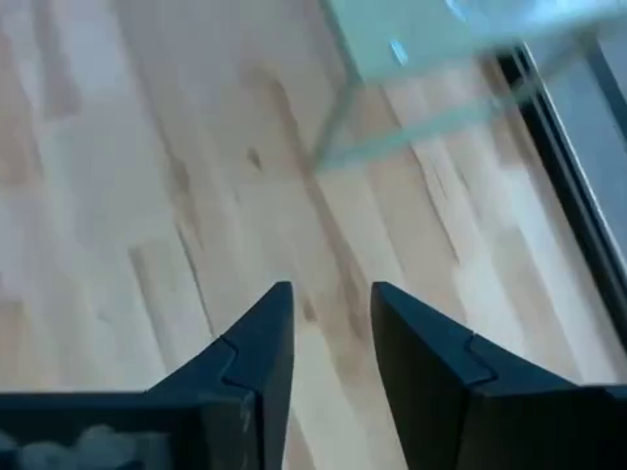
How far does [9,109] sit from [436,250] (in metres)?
0.40

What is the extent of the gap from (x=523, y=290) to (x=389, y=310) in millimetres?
370

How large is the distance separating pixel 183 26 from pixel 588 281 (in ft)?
1.51

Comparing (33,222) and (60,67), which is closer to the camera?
(33,222)

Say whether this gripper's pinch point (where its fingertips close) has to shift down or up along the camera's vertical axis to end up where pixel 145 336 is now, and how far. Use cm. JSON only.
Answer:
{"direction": "down", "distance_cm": 6.5}

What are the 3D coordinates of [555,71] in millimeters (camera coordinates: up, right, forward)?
(147, 217, 384)

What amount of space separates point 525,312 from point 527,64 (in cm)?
24.7

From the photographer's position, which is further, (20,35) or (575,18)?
(20,35)

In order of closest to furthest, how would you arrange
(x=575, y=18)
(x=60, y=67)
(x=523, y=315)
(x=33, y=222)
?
(x=575, y=18) → (x=33, y=222) → (x=60, y=67) → (x=523, y=315)

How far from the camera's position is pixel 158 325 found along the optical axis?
34.6 centimetres

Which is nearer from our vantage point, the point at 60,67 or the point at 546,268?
the point at 60,67

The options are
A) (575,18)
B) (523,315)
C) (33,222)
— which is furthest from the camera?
(523,315)

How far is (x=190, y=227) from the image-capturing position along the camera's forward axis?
36.3cm

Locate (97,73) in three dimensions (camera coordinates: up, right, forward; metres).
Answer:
(0.144, -0.193, 0.370)

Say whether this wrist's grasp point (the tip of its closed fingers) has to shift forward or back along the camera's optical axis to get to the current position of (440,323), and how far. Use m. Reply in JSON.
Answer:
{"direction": "back", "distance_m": 0.027}

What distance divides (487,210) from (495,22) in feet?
0.64

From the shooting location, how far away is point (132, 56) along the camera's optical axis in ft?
1.24

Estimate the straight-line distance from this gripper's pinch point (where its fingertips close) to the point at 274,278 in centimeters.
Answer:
26.4

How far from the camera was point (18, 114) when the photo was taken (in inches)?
13.87

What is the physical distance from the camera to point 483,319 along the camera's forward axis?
15.67 inches

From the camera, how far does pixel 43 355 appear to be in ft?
1.07

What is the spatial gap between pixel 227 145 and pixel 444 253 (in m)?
0.22

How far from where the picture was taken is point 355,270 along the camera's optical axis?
0.38 metres

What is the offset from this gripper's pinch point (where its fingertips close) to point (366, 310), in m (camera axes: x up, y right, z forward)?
(-0.049, 0.039, 0.270)

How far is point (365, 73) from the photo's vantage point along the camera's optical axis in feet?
0.81

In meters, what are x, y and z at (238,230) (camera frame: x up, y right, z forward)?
(0.004, -0.066, 0.370)

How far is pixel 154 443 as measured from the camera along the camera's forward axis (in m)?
0.03
